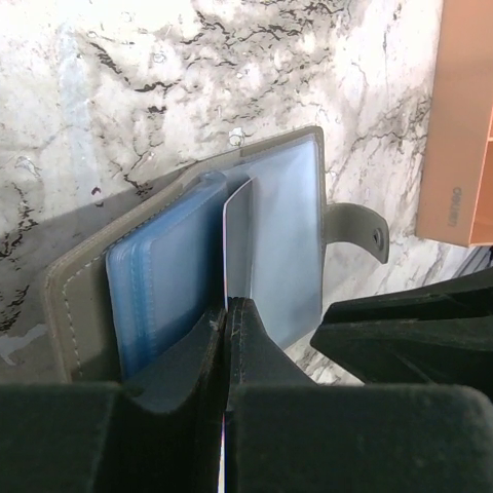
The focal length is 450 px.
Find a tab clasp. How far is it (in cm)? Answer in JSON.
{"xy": [362, 231], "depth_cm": 21.5}
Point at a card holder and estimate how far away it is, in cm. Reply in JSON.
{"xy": [79, 298], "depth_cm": 9.9}
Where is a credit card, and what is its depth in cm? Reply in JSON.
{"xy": [236, 241], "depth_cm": 15.0}
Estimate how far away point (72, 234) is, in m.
0.12
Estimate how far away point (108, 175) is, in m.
0.12
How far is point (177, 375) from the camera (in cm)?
8.2
